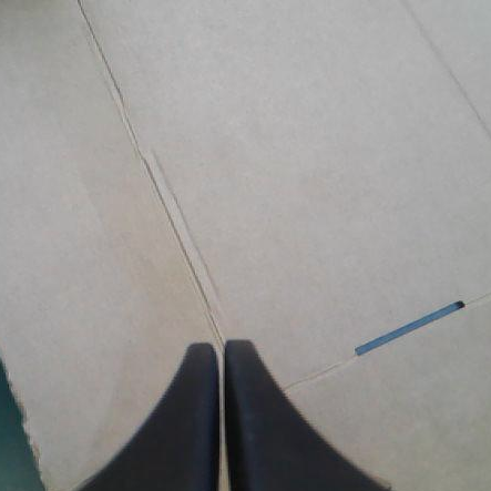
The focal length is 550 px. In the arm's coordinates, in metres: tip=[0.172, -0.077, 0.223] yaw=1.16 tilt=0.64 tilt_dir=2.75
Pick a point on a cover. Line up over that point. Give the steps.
Cover: pixel (53, 244)
Going straight down, the gripper lands at: (223, 389)
Gap right in the image ~ -0.088 m
Gap up in the image ~ 0.076 m
Image right, in the arm's axes = (cos(yaw), sin(yaw)) = (cos(1.16), sin(1.16)) = (0.399, 0.917)
Image up, in the arm's axes = (-sin(yaw), cos(yaw)) = (-0.917, 0.399)
Move = gap right * image right + gap up * image up = -0.088 * (0.399, 0.917) + 0.076 * (-0.917, 0.399) = (-0.105, -0.050) m
Goal = tip + move = (0.172, -0.077) + (-0.105, -0.050) = (0.067, -0.127) m
Length of the move = sqrt((-0.105)**2 + (-0.050)**2) = 0.116 m
Lined up before moving (within 0.02 m)? 0.116 >= 0.02, so no
